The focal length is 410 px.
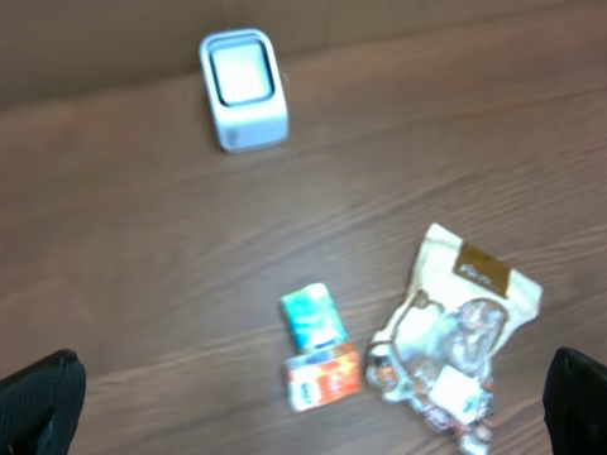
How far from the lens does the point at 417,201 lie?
546 mm

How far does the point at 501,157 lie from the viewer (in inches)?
22.80

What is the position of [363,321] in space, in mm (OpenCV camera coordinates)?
(71, 111, 486)

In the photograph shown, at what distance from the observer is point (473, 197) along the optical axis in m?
0.553

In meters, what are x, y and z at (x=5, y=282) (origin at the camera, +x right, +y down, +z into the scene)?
(-0.347, 0.064, 0.474)

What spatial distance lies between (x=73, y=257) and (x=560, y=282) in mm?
605

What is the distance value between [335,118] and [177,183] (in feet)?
0.775

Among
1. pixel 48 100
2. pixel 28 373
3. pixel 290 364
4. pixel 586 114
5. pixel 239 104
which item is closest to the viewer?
pixel 28 373

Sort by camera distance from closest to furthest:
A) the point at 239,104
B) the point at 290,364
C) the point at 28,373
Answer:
the point at 28,373, the point at 290,364, the point at 239,104

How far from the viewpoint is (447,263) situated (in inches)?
19.41

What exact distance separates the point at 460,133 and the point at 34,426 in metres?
0.607

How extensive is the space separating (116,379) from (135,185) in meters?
0.236

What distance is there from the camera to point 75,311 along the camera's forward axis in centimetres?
46.8

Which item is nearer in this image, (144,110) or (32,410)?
(32,410)

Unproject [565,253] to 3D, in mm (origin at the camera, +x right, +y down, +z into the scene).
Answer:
(343, 34, 535)

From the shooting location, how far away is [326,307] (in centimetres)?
46.3

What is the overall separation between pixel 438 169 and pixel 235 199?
277mm

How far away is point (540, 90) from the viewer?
627 mm

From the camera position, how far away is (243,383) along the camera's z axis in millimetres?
453

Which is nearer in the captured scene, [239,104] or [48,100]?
[239,104]

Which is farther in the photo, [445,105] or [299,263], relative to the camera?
[445,105]

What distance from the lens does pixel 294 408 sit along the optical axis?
17.62 inches

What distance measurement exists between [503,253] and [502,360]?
134mm
